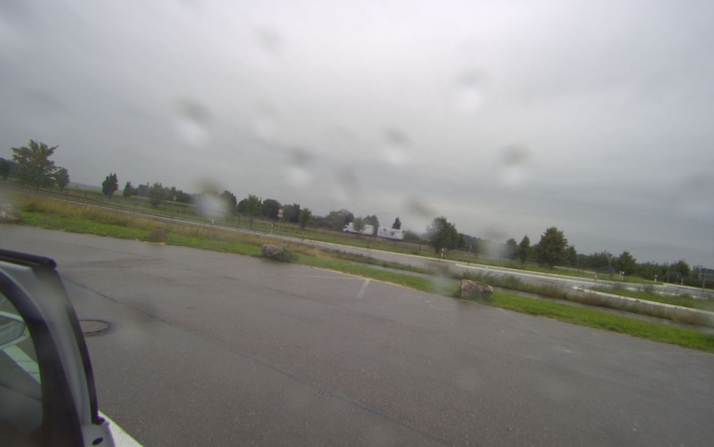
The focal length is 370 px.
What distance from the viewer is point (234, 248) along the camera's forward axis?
1397 cm

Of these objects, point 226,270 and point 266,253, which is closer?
point 226,270

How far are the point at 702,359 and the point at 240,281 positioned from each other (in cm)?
879

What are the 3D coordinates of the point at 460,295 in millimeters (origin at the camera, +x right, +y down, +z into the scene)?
(2671, 1552, 9633)

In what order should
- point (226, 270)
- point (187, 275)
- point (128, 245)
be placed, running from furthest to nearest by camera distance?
1. point (128, 245)
2. point (226, 270)
3. point (187, 275)

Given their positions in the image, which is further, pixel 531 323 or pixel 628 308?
pixel 628 308

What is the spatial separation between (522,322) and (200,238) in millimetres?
12980

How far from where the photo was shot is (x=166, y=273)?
8.07m

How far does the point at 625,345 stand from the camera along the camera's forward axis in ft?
21.7

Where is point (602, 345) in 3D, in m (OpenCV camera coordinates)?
(4.29, 1.89, 6.44)

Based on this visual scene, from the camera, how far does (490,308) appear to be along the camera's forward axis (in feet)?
28.3

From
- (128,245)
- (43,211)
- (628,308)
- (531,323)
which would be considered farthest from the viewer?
(628,308)

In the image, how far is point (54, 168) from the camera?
54.1 metres

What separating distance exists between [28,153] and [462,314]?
215 feet

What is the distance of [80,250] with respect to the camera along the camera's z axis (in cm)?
960

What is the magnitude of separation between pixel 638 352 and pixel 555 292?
15760 millimetres

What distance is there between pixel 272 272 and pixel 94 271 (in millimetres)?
3933

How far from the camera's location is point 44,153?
172ft

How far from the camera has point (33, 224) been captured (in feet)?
42.7

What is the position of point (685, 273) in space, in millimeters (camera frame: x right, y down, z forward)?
(64850, 7602, 72905)

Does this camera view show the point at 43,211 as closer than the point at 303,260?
No

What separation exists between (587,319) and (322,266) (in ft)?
25.0

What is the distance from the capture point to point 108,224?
15.3 meters
